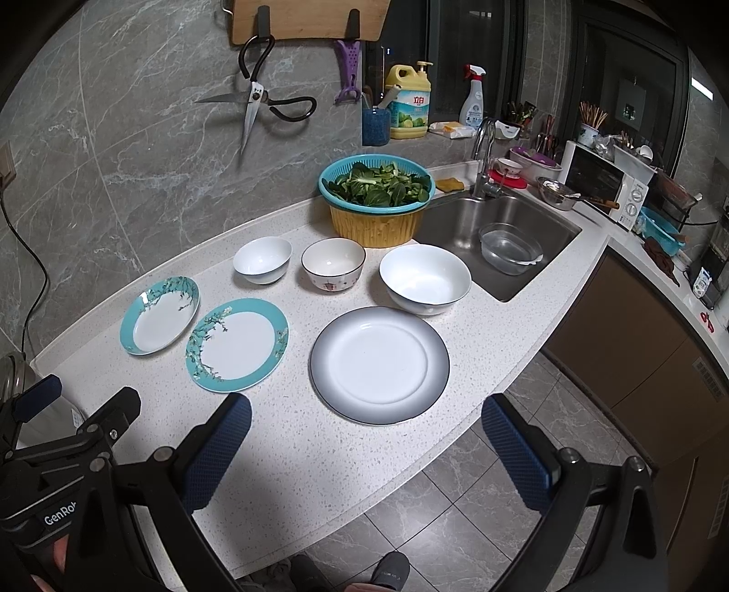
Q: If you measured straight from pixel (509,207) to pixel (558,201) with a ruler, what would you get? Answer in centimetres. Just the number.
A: 26.7
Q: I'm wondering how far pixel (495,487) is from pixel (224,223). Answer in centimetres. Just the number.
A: 138.0
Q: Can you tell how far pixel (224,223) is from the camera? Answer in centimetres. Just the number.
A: 60.0
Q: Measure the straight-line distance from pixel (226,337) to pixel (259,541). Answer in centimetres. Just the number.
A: 35.9
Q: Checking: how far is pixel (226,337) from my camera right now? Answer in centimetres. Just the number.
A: 48.2
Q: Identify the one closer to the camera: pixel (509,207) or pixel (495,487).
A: pixel (495,487)
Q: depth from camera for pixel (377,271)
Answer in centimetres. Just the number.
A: 62.1
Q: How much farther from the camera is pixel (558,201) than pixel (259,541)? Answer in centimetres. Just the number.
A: 79.3
